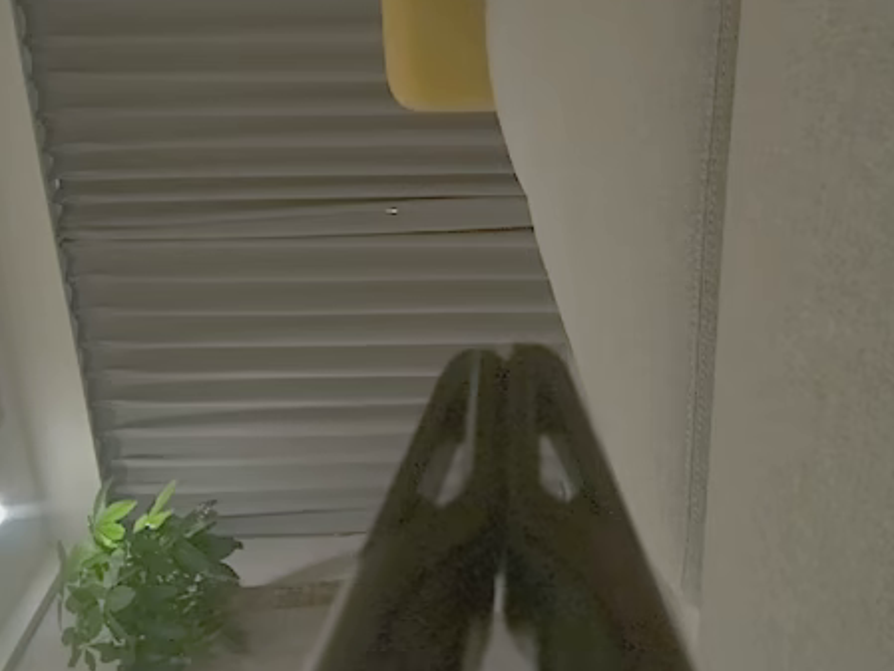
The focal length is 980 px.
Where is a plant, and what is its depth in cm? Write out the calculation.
Pixel: (144, 592)
Edges: (73, 664), (216, 521)
Span in pixels = sqrt((216 - 73)^2 + (664 - 521)^2) = 202 px
Physical span: about 73.4 cm
Distance from the camera = focal length * physical span / span in pixels = 980 * 73.4 / 202 = 356.1 cm
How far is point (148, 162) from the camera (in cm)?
386.7
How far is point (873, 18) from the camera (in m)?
0.253
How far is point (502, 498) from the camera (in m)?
0.083
